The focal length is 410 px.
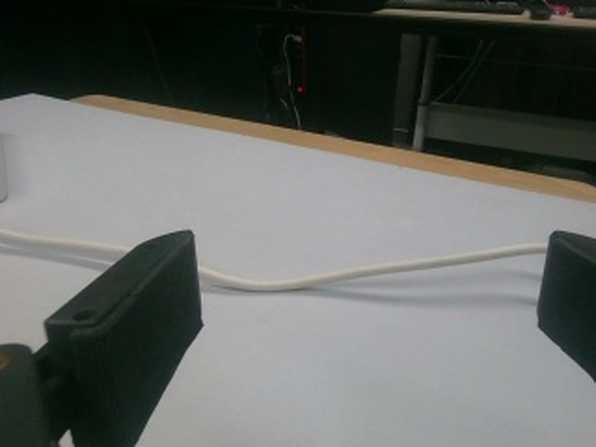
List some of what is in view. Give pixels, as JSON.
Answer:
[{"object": "cable", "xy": [300, 278]}]

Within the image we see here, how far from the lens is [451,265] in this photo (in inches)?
10.21

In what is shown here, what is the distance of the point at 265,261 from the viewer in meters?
0.288

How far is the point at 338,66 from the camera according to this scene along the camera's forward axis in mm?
1824

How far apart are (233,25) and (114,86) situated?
1.617 ft

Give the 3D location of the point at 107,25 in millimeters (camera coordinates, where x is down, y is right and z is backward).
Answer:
(-676, -647, -1412)

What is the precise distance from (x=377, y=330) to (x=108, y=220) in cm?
22.7

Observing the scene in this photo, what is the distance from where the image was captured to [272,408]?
191 mm

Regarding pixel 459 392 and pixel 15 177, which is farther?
pixel 15 177

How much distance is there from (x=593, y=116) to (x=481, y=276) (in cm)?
187.1

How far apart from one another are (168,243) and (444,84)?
2094 mm

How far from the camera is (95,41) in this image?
1389mm

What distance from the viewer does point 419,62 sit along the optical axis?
5.306 ft

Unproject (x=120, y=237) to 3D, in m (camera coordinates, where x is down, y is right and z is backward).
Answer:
(0.010, -0.132, -0.310)

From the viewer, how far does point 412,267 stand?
258 millimetres

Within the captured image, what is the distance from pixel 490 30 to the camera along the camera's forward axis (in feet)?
3.531

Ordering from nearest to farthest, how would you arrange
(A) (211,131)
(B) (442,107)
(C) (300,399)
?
(C) (300,399)
(A) (211,131)
(B) (442,107)

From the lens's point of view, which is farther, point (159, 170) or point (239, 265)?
point (159, 170)
